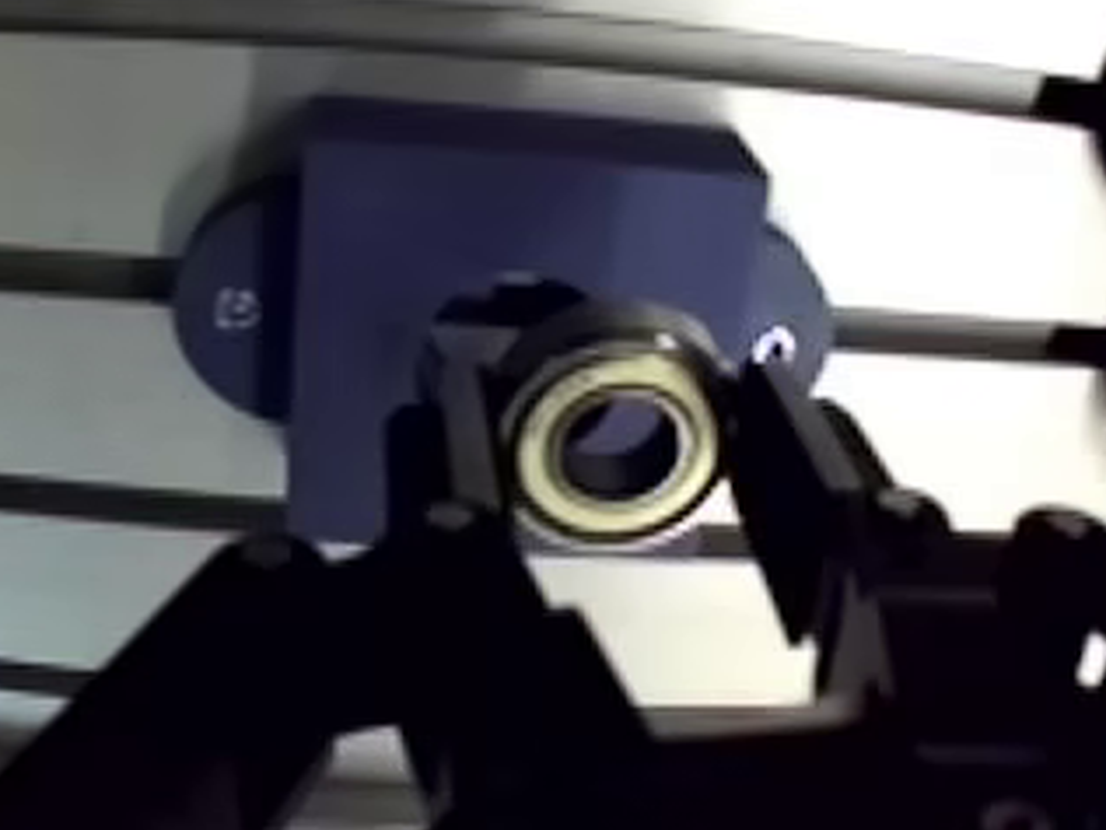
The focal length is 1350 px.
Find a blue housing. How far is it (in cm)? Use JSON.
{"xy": [411, 246], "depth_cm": 21.3}
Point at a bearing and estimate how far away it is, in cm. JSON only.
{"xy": [614, 422], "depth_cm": 17.8}
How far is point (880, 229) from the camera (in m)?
0.237
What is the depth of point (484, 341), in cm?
21.4
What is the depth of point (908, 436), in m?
0.255
